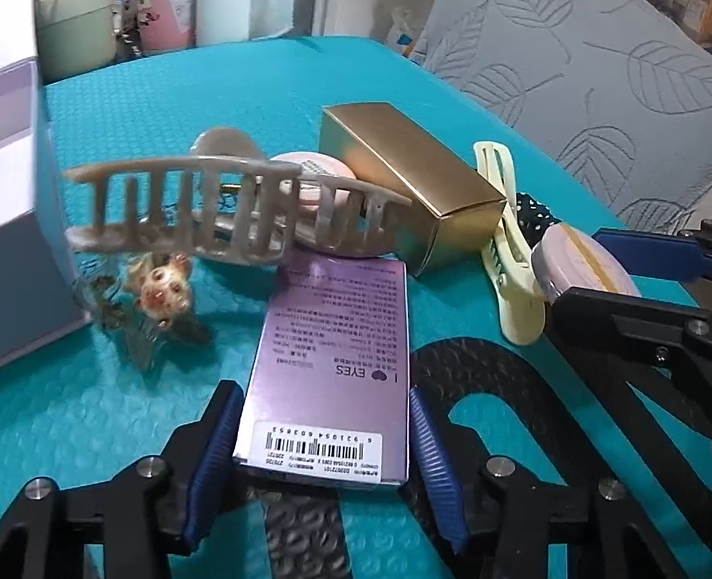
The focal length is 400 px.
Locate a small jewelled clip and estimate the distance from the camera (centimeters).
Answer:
(163, 297), 11.2 centimeters

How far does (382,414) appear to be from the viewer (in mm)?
115

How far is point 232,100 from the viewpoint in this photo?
258 mm

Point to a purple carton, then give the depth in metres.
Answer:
(336,361), 0.124 metres

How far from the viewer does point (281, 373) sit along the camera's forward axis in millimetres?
118

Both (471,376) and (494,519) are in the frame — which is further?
(471,376)

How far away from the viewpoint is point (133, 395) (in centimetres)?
11.7

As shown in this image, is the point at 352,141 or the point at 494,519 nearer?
the point at 494,519

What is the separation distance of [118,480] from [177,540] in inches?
0.74

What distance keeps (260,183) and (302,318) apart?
47mm

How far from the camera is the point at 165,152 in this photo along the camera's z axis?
0.684 ft

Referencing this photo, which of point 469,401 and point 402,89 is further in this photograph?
point 402,89

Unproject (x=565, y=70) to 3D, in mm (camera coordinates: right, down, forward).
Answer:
(225, -226, 325)

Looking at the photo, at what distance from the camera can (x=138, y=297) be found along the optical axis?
0.371 feet

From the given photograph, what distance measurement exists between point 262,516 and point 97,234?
98 mm

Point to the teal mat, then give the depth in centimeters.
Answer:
(2, 432), 9.2 centimeters

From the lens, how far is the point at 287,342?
126 millimetres

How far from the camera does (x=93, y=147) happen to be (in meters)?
0.203

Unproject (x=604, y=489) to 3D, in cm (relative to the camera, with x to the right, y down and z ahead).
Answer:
(5.6, 4.4, 6.6)

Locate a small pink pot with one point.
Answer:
(317, 168)

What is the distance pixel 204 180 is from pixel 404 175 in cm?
8.7

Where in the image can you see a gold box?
(413, 181)

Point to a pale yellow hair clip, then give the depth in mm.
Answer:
(503,252), 168 mm
